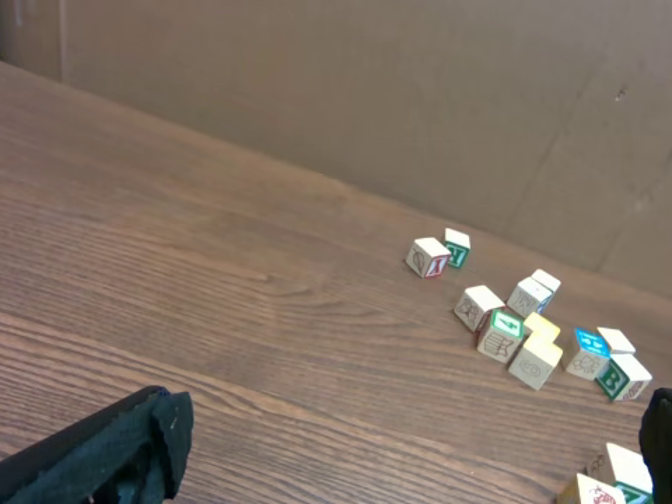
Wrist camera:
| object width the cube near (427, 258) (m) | 0.040 |
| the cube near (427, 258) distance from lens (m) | 0.468 |
